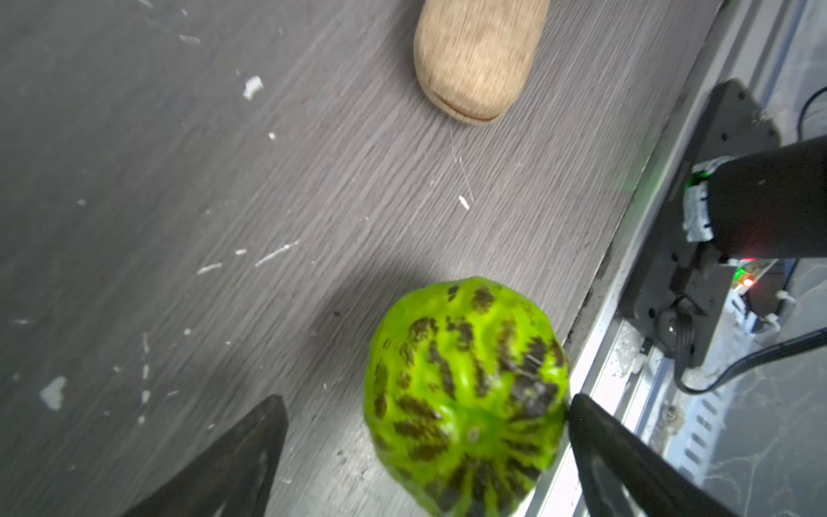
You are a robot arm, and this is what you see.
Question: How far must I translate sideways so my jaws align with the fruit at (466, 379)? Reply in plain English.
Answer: For the fingers to line up with the fruit at (466, 379), the hand should shift 0.5 inches to the right.

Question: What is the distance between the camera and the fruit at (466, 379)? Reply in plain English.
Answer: Relative to the camera, the fruit at (466, 379) sits at a depth of 3.0 inches.

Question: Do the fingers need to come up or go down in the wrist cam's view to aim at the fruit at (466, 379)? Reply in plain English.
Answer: Per the wrist feed, pointing the jaws at the fruit at (466, 379) needs a move up.

